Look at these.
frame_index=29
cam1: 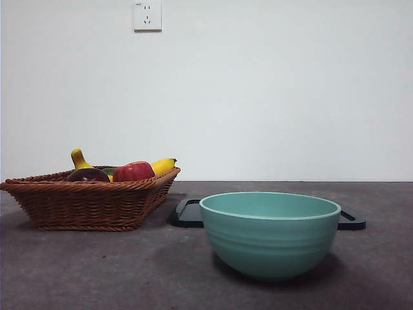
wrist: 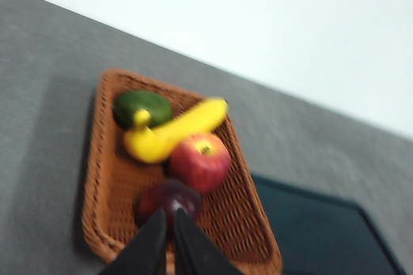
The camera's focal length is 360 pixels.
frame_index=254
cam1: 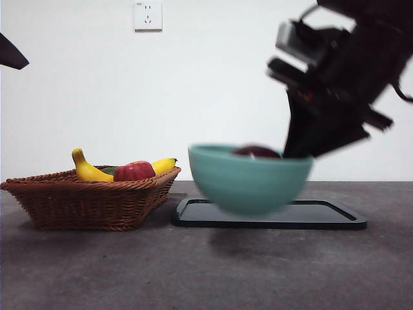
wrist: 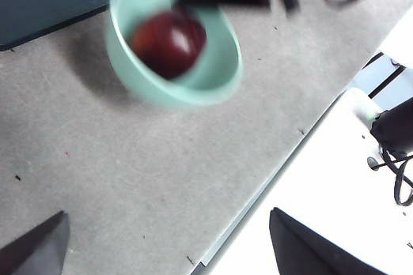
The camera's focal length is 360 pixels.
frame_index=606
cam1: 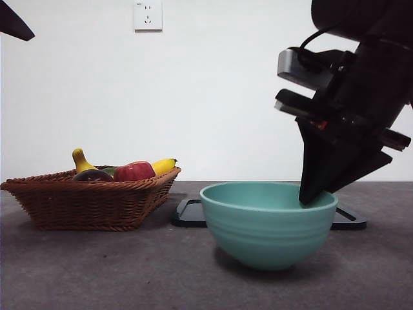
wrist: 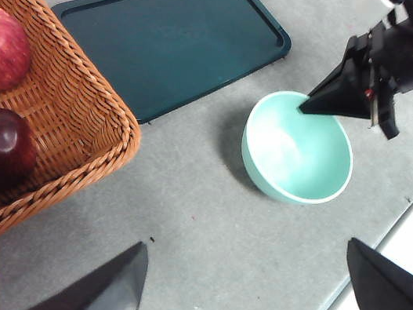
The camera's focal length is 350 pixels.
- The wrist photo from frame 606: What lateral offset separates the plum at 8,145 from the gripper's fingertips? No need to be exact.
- left by 17 cm
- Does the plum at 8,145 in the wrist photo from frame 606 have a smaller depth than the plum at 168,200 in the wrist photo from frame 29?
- yes
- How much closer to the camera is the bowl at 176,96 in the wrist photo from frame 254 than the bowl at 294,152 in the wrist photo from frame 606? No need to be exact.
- 12 cm
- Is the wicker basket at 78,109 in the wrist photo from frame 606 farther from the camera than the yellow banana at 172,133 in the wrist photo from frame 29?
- no
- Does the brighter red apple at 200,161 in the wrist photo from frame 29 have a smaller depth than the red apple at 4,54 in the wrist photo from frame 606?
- no
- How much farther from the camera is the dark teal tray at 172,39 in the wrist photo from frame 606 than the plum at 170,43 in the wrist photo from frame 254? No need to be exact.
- 12 cm
